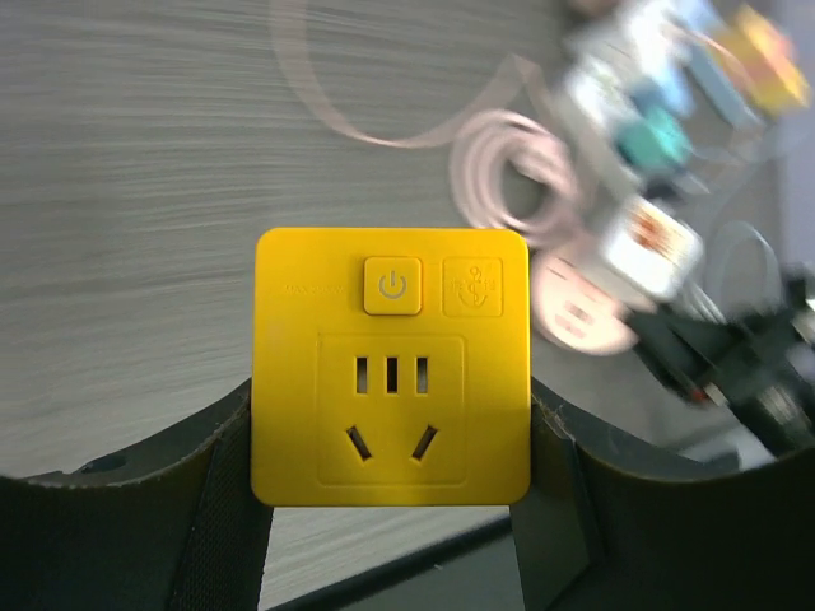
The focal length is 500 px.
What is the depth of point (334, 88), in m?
0.35
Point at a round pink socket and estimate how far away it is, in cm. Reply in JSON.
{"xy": [576, 315], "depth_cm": 40.9}
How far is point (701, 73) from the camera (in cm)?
52.8
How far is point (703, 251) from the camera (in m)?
0.56
